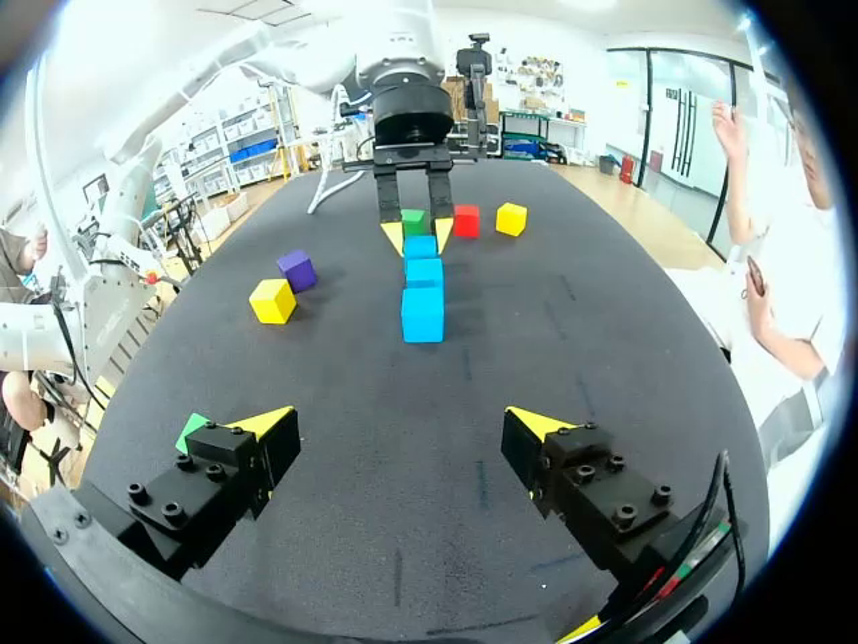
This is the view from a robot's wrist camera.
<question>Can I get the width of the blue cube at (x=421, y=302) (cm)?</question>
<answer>2.9</answer>
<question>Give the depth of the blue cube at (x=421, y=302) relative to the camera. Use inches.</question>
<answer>8.1</answer>
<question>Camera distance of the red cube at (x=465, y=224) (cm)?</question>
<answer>32.5</answer>
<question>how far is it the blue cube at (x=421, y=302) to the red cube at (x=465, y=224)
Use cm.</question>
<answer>16.5</answer>
